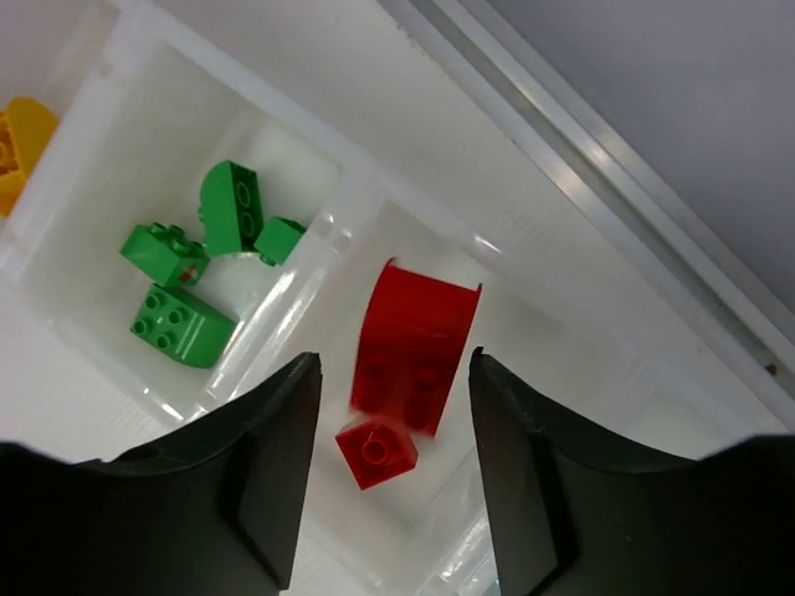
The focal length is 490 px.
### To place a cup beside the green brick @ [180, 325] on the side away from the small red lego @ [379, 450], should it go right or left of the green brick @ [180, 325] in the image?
left

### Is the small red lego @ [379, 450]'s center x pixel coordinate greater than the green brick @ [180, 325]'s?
yes

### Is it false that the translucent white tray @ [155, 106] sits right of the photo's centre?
yes

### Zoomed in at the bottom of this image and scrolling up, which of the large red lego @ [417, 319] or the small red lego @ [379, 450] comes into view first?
the small red lego

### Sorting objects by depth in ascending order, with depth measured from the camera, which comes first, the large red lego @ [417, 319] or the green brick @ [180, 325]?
the large red lego

